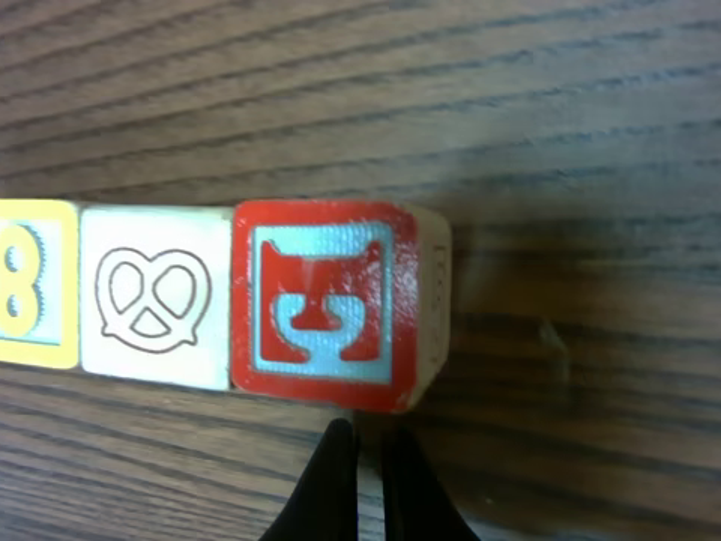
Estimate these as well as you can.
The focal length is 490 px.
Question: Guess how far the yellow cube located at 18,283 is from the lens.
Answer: The depth is 9.1 cm.

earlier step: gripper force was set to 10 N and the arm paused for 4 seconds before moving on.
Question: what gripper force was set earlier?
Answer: the gripper force was set to 10 N.

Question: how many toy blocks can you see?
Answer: there are three toy blocks in view.

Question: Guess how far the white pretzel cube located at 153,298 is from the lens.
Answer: Approximately 8.2 cm.

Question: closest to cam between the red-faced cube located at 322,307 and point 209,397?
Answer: I'd say the red-faced cube located at 322,307.

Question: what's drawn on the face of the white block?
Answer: a pretzel outline

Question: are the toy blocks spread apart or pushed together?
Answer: pushed together in a row

